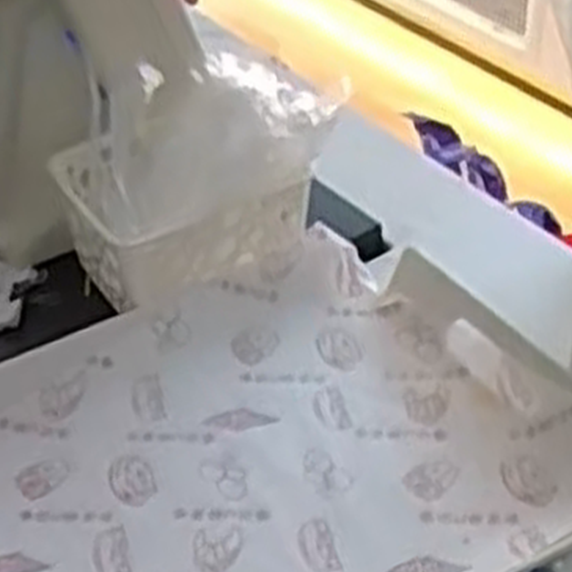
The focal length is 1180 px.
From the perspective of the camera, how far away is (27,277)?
76.2 centimetres

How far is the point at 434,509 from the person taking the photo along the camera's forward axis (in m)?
0.64

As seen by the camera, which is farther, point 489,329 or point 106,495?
point 489,329

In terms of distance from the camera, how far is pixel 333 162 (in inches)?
32.09

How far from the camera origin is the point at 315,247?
0.74 meters

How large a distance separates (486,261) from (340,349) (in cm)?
17.3

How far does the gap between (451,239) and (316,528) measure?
0.973 feet

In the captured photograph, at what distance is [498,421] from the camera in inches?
26.69

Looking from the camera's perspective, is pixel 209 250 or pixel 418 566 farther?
pixel 209 250

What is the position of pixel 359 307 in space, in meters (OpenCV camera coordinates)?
(0.046, 0.014, 0.762)

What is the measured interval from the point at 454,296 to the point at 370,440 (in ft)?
0.39

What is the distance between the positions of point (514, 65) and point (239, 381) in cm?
210.8

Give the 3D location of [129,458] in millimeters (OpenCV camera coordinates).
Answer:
(-89, 98, 667)

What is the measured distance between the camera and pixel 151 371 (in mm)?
712

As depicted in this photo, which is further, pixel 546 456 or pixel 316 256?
pixel 316 256

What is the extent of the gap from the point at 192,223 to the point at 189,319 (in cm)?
7.9

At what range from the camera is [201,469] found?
0.66m

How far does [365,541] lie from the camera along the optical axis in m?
0.62

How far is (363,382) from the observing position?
2.342 feet

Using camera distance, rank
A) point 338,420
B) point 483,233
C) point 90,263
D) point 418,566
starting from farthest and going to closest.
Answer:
point 483,233 → point 90,263 → point 338,420 → point 418,566

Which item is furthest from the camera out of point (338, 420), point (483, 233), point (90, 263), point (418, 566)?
point (483, 233)

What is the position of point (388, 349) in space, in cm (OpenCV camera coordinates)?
(6.4, 4.0, 74.1)

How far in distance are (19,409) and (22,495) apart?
0.191 feet
